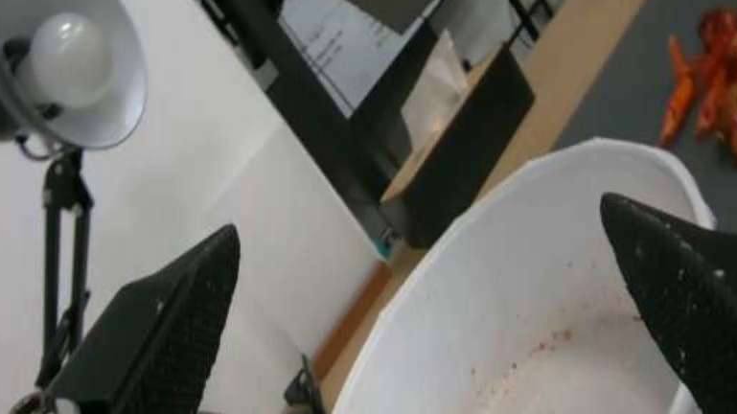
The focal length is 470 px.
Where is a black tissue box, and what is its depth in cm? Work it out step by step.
Pixel: (460, 145)
Edges: (442, 129), (493, 167)
Apparent size = √((493 − 442)² + (167 − 129)²) = 64 px
Real size ≈ 8.3 cm
Distance from the camera = focal length × real size / apparent size = 470 × 8.3 / 64 = 61.0 cm
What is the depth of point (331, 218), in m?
0.72
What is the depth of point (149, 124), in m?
0.66
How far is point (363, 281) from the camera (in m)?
0.73
